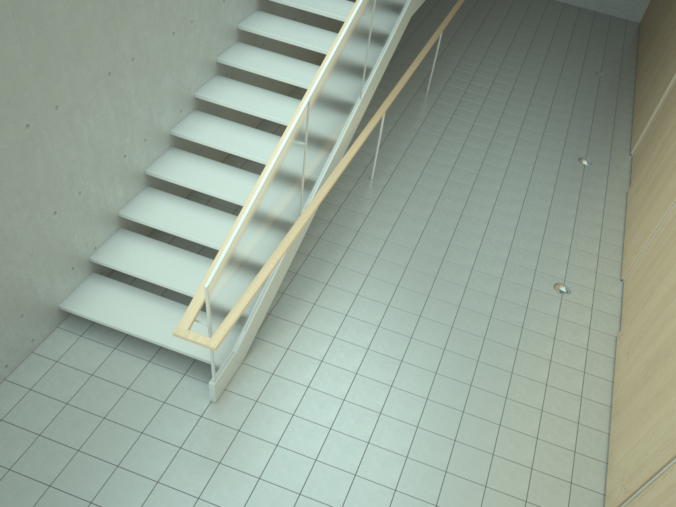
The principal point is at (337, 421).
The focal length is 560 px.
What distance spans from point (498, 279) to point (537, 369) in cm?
125

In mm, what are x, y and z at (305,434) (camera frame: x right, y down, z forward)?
(-252, 105, 4422)

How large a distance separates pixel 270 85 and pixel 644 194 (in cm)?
470

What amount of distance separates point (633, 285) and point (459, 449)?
2881 mm

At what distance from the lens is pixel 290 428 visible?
14.6 ft

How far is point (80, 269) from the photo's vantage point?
4785 mm

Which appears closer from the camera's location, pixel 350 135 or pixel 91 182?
pixel 91 182

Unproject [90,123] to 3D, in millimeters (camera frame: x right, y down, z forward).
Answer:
(-1890, -2280, 4288)

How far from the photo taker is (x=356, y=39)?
15.4 ft

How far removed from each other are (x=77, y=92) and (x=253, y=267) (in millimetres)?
1736

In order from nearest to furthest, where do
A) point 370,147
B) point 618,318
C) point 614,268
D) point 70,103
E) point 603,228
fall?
point 70,103 → point 618,318 → point 614,268 → point 603,228 → point 370,147

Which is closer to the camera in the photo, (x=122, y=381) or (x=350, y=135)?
(x=122, y=381)

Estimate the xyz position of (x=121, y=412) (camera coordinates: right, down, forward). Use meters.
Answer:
(-1.68, -0.07, 4.33)

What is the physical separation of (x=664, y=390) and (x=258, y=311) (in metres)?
3.17

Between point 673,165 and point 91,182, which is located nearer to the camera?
point 91,182

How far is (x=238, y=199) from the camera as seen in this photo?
5.07m

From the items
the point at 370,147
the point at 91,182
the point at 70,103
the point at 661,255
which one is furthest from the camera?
the point at 370,147

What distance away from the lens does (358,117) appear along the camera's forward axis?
18.2ft

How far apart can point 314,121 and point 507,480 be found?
3214 mm

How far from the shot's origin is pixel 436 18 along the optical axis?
1012 cm

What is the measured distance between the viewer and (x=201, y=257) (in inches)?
197

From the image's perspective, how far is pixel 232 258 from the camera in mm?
3820

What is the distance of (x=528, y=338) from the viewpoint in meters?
5.40
